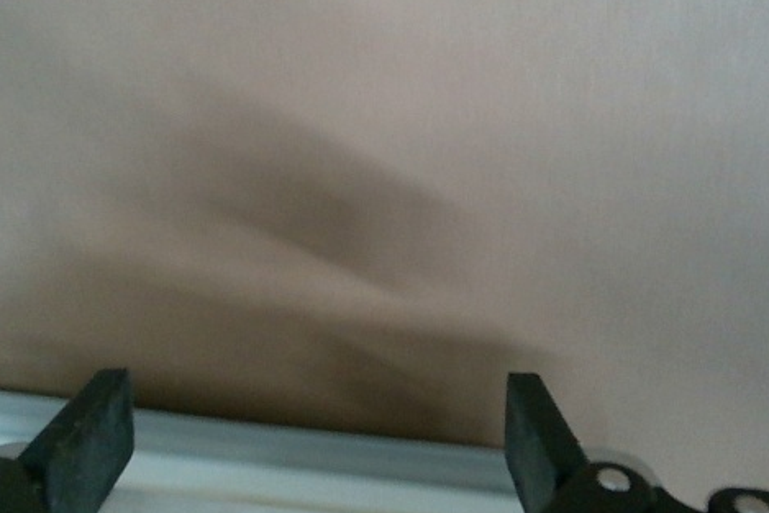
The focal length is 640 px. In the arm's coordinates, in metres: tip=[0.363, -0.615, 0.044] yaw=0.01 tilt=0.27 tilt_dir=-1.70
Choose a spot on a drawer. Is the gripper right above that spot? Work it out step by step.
Drawer: pixel (322, 464)
Spot straight below the gripper: (334, 296)
Offset right in the image ~ -0.005 m
Offset up in the image ~ -0.057 m
Image right, in the arm's axes = (cos(yaw), sin(yaw)) = (cos(0.01), sin(0.01)) = (1.000, 0.010)
Image up, in the arm's axes = (-sin(yaw), cos(yaw)) = (-0.010, 1.000)
Move = offset right * image right + offset up * image up = -0.005 * (1.000, 0.010) + (-0.057) * (-0.010, 1.000) = (-0.004, -0.057) m
Target = tip + move = (0.363, -0.615) + (-0.004, -0.057) = (0.359, -0.672) m
Length of the move = sqrt((-0.004)**2 + (-0.057)**2) = 0.057 m
Lined up (within 0.02 m)? 0.057 >= 0.02, so no
